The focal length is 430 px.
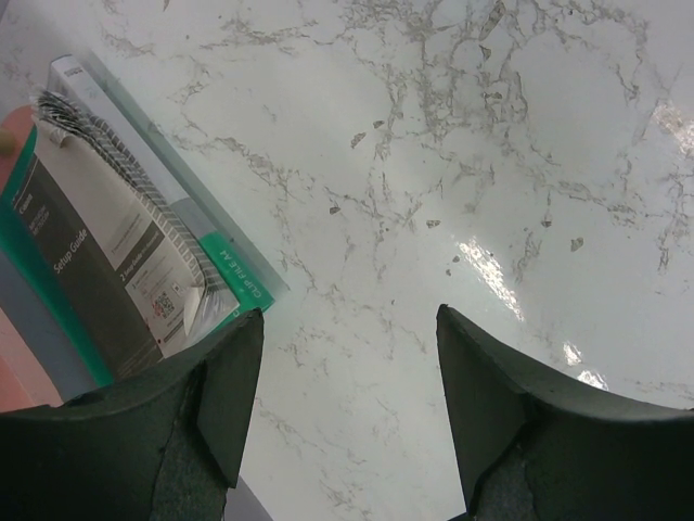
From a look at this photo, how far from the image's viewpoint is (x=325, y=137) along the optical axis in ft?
1.172

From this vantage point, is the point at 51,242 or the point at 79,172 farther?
the point at 51,242

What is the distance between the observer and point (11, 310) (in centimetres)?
47.8

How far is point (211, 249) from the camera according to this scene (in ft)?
1.227

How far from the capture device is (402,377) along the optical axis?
375 millimetres

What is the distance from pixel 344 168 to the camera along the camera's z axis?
35.7 cm

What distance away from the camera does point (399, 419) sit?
38.4 centimetres

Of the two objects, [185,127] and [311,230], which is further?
[185,127]

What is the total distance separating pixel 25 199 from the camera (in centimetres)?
45.3

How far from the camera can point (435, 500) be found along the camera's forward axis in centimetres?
38.7

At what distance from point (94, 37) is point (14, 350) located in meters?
0.333

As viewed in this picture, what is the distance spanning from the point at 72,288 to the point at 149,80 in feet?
0.746

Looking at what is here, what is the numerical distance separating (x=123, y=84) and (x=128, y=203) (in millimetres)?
141

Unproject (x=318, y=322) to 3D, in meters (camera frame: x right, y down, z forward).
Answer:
(-0.032, 0.056, 0.396)

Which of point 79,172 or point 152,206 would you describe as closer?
point 152,206

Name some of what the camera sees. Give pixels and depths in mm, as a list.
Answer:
- grey booklet (87,261): 425 mm

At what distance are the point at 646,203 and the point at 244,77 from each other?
33.1 centimetres

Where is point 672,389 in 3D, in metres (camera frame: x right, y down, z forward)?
(0.226, 0.090, 0.298)
